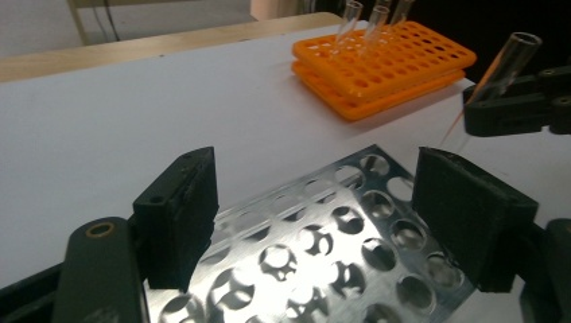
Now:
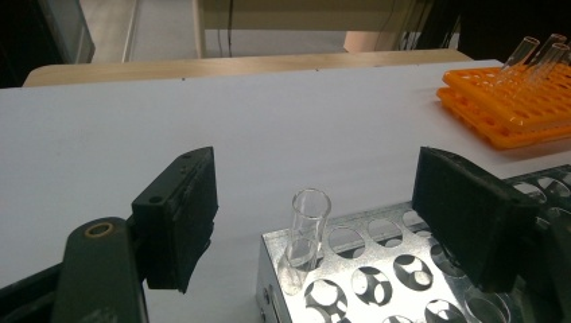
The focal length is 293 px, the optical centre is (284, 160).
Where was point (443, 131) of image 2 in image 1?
[296, 109]
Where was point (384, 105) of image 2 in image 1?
[235, 89]
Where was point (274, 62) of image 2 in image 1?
[116, 50]
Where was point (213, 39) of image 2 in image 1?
[90, 20]
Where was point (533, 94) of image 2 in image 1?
[378, 59]
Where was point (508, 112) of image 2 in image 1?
[347, 83]
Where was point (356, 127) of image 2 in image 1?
[195, 121]
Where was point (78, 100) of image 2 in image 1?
out of view
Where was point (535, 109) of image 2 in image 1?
[376, 76]
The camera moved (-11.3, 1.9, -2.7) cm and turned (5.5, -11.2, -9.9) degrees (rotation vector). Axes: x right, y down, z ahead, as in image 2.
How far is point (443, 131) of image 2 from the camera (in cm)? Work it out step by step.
In image 1: (296, 109)
Lens distortion: small
Without the rotation = (296, 109) rotated by (-5.5, 11.2, 9.9) degrees = (360, 144)
Parallax in x = 360 - 443 = -83 px
Pixels from centre = 360 - 284 = 76 px
Depth = (focal length * move right - pixels from centre * move ahead) / parallax = (293 * (-11.3) - 76 * (-2.7)) / (-83) = (-3310.9 - (-205.2)) / (-83) = -3105.7 / (-83) = 37.4 cm
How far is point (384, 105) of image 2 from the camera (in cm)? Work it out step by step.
In image 1: (235, 89)
Lens distortion: small
Without the rotation = (235, 89) rotated by (-5.5, 11.2, 9.9) degrees = (303, 116)
Parallax in x = 303 - 384 = -81 px
Pixels from centre = 303 - 284 = 19 px
Depth = (focal length * move right - pixels from centre * move ahead) / parallax = (293 * (-11.3) - 19 * (-2.7)) / (-81) = (-3310.9 - (-51.3)) / (-81) = -3259.6 / (-81) = 40.2 cm
